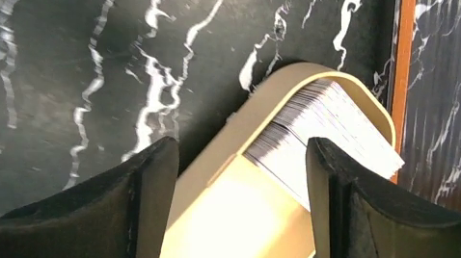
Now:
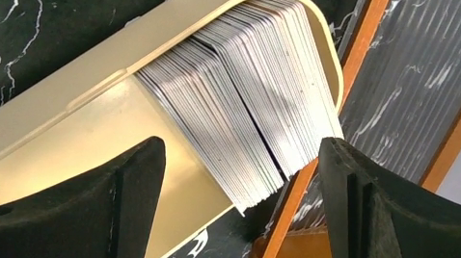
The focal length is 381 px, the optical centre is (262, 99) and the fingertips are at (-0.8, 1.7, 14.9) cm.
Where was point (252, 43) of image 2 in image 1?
[310, 117]
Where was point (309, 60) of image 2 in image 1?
[354, 116]
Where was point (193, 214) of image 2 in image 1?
[304, 243]
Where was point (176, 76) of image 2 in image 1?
[267, 151]
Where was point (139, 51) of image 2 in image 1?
[240, 139]
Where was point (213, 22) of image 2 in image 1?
[282, 109]
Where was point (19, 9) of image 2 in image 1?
[166, 130]
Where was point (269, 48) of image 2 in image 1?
[323, 117]
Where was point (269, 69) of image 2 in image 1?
[327, 130]
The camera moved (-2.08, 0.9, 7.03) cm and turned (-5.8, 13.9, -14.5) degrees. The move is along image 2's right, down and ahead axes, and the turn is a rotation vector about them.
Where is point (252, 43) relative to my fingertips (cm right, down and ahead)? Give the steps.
In image 1: (310, 117)
Lens distortion: small
Without the rotation = (310, 117) rotated by (5.8, -13.9, 14.5) degrees = (217, 78)
Shift in x = 217 − 252 = -35 px
Pixels from centre = 217 − 262 = -45 px
Depth = (focal length × move right − pixels from centre × move ahead) / shift = (381 × (-2.08) − (-45) × 7.03) / (-35) = (-792.48 − (-316.35)) / (-35) = -476.13 / (-35) = 13.6 cm
Right of the camera = (x − centre x) × depth / focal length = (252 − 262) × 13.6 / 381 = -0.4 cm
Down from the camera = (y − centre y) × depth / focal length = (43 − 99) × 13.6 / 381 = -2.0 cm
From the fingertips = (right, down, depth) − fingertips = (-0.4, -2.0, 13.6) − (-0.8, 1.7, 14.9) = (0.4, -3.7, -1.3) cm
Between the fingers? no
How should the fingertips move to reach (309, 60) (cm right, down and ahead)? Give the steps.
In image 1: (354, 116)
Lens distortion: small
Without the rotation = (354, 116) rotated by (5.8, -13.9, 14.5) degrees = (259, 88)
Shift in x = 259 − 309 = -50 px
Pixels from centre = 259 − 262 = -3 px
Depth = (focal length × move right − pixels from centre × move ahead) / shift = (381 × (-2.08) − (-3) × 7.03) / (-50) = (-792.48 − (-21.09)) / (-50) = -771.39 / (-50) = 15.4 cm
Right of the camera = (x − centre x) × depth / focal length = (309 − 262) × 15.4 / 381 = 1.9 cm
Down from the camera = (y − centre y) × depth / focal length = (60 − 99) × 15.4 / 381 = -1.6 cm
From the fingertips = (right, down, depth) − fingertips = (1.9, -1.6, 15.4) − (-0.8, 1.7, 14.9) = (2.7, -3.3, 0.5) cm
Between the fingers? no
